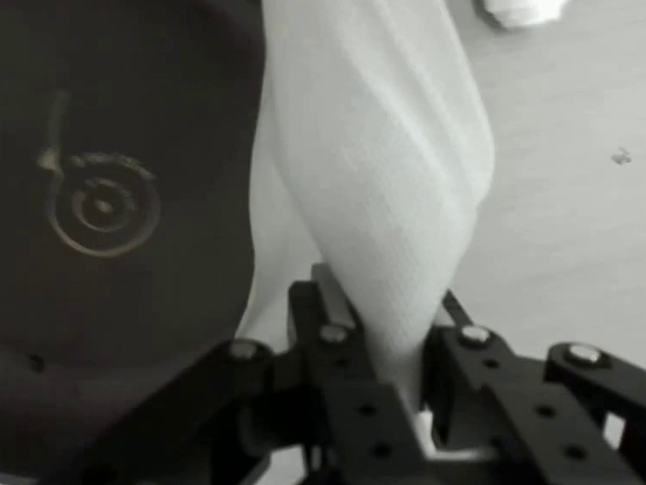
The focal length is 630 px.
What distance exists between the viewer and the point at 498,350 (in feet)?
0.429

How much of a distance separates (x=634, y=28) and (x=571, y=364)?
0.997ft

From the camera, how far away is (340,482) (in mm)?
86

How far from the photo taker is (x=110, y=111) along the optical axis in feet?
0.999

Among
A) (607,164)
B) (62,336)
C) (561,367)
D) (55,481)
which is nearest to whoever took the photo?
(55,481)

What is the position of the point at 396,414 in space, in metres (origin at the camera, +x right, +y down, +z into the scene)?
(0.011, 0.026, 0.099)

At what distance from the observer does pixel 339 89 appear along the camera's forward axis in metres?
0.132

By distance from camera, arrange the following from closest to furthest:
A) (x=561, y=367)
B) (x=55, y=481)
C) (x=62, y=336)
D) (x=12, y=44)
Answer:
(x=55, y=481) < (x=561, y=367) < (x=12, y=44) < (x=62, y=336)

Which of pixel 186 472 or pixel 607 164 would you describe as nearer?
pixel 186 472

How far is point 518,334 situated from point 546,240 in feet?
0.237

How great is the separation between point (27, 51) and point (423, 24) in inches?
8.58

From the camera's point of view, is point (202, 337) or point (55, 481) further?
point (202, 337)

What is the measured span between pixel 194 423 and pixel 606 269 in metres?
0.404

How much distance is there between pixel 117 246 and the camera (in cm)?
33.8

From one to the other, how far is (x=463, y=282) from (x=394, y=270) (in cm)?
28.7

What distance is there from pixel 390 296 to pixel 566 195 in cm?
30.1

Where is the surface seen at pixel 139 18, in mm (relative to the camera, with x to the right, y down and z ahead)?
(-86, -105, 287)

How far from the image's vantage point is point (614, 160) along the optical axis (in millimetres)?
405

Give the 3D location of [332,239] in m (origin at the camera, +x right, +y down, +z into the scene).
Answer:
(0.002, -0.001, 0.140)

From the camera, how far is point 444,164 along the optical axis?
5.52 inches

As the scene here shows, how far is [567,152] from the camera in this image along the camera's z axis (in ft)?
1.289

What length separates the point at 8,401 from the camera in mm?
339

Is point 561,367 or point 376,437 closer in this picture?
point 376,437
